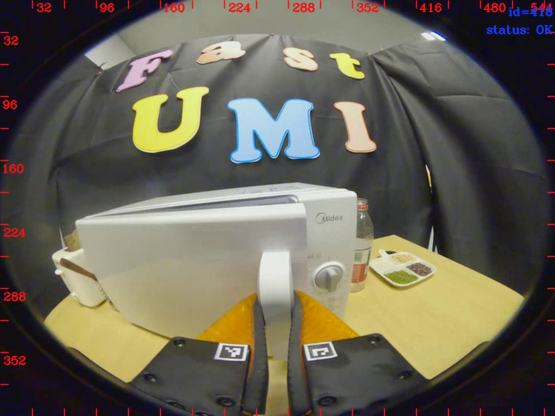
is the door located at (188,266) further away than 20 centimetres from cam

Nope.

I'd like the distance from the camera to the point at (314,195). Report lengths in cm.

Around 20.6 centimetres.

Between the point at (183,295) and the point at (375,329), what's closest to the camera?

The point at (183,295).

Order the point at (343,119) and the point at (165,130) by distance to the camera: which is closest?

The point at (165,130).

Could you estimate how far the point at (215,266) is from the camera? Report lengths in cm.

Around 12.3 centimetres.

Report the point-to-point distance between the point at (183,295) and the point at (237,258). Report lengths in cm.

Around 7.0 centimetres.

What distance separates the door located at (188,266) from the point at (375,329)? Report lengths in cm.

Around 33.3 centimetres.

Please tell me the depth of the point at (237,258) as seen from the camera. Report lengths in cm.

Around 12.2 centimetres.

